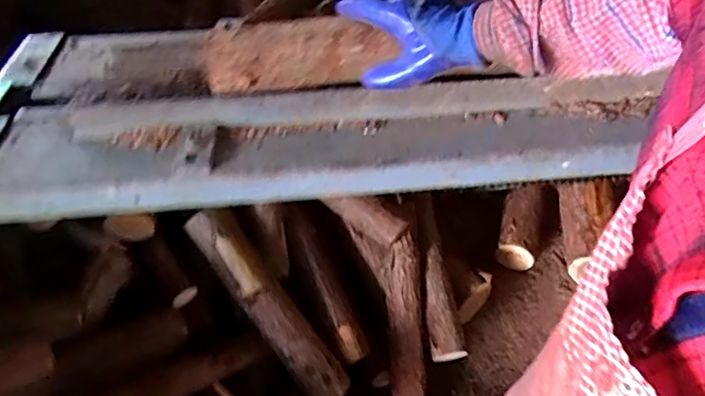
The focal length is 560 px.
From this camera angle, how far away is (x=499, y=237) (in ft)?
5.286

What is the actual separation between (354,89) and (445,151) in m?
0.141

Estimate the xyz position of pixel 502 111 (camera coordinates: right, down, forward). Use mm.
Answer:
(184, -107, 673)

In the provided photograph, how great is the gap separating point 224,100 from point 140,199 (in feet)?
0.497

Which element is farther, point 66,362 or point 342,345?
point 342,345

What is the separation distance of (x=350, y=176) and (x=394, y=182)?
2.05 inches

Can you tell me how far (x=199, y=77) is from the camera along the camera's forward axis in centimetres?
77.6

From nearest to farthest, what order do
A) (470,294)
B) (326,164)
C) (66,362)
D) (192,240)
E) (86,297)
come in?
1. (326,164)
2. (66,362)
3. (86,297)
4. (192,240)
5. (470,294)

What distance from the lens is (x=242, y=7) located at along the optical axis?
1.916 m

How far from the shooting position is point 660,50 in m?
0.459

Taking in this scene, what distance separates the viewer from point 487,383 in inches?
54.62

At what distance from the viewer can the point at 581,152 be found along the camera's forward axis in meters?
0.627

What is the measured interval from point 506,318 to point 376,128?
1028 millimetres

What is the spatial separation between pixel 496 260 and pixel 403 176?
109.8cm

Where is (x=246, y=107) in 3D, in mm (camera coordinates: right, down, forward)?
(-128, -110, 680)

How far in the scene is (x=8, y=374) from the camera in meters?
0.941

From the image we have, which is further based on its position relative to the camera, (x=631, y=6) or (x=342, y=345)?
(x=342, y=345)

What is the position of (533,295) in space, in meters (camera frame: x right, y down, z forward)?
(0.512, 0.273, 1.565)

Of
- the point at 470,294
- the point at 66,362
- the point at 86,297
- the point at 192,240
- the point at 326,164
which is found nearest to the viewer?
the point at 326,164

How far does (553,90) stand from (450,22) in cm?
20.6

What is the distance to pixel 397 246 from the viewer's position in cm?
136.9

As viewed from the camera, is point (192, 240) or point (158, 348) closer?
point (158, 348)

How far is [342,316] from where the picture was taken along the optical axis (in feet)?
4.276
